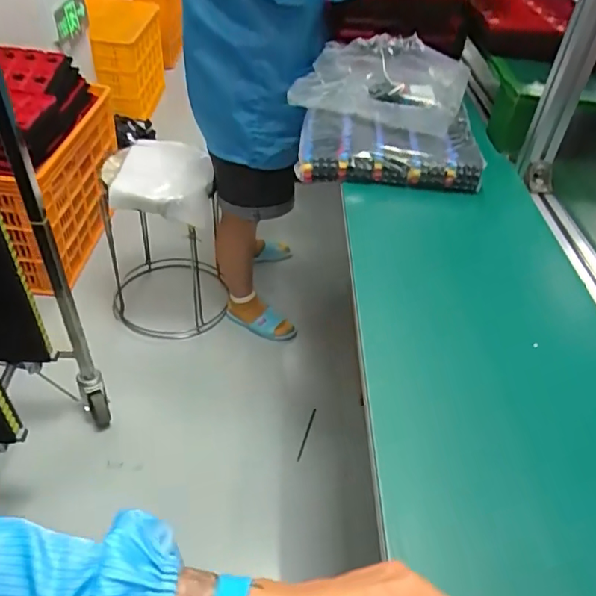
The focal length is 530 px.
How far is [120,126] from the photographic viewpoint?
2.126m

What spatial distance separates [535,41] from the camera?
1.243m

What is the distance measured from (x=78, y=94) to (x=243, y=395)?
1202 mm

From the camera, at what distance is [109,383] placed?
145.1 cm

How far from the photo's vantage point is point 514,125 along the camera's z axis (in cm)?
93.6

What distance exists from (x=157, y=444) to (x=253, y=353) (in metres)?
0.381

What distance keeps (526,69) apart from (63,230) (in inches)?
53.31

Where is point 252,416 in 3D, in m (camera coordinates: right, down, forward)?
(-0.116, 0.305, 1.363)

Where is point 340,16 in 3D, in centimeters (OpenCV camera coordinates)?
(8.8, -57.3, 110.4)

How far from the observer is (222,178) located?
1298mm

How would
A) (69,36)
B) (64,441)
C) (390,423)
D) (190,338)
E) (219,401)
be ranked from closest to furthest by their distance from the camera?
(390,423) < (64,441) < (219,401) < (190,338) < (69,36)

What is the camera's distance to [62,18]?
204.6 centimetres

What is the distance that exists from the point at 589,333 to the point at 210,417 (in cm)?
90.1

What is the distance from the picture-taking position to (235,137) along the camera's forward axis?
1.171 meters

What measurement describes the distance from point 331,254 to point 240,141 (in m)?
0.722

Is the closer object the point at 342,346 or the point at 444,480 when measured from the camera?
the point at 444,480

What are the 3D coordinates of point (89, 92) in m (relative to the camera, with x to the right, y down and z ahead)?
(-0.703, -0.694, 1.837)

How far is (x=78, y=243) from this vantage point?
1.708 metres

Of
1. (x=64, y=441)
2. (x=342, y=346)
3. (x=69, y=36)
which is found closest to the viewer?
(x=64, y=441)

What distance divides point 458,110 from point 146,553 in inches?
33.34

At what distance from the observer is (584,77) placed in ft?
2.686

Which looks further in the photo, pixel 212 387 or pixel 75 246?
pixel 75 246

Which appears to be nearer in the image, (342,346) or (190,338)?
(190,338)
